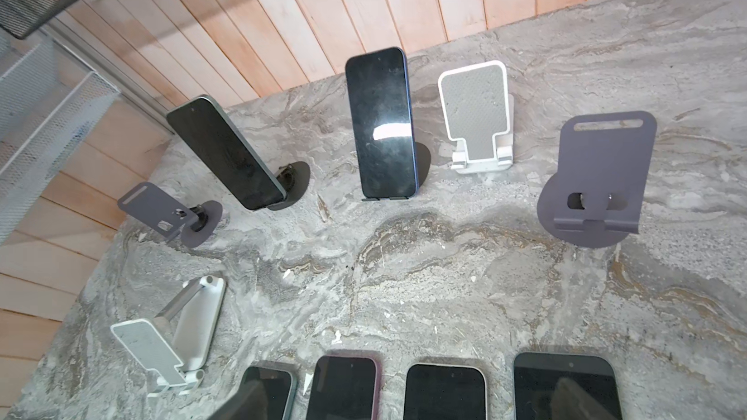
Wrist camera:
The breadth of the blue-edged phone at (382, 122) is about 2.8 inches.
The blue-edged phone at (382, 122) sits 13.1 inches from the camera.
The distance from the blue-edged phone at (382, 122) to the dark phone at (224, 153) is 8.0 inches.
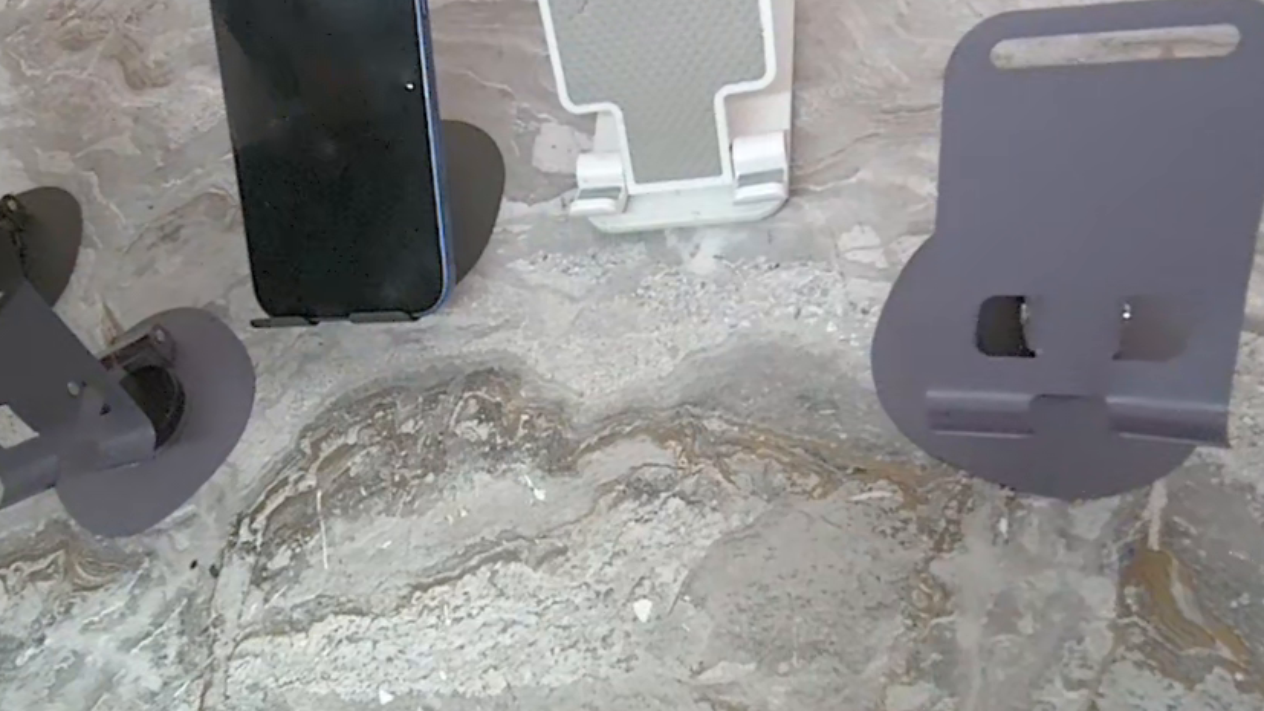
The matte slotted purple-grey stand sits 8.3 inches from the camera.
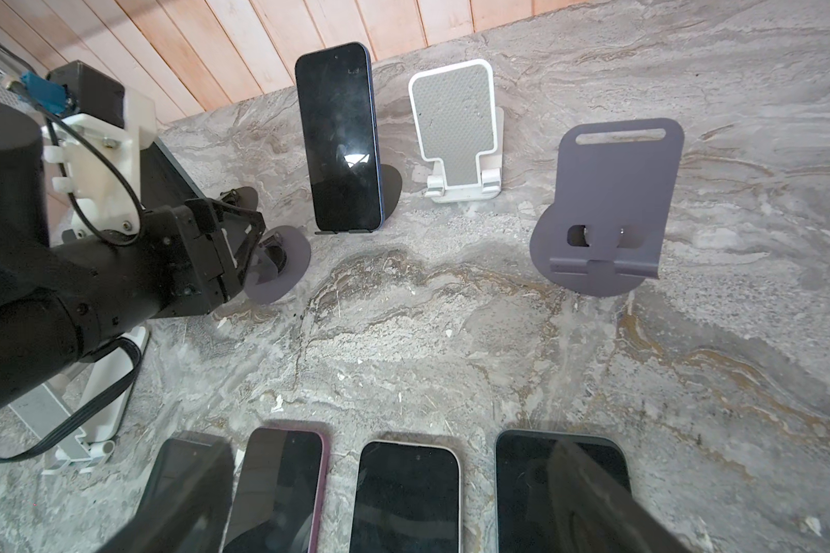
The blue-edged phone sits 12.0 inches from the camera.
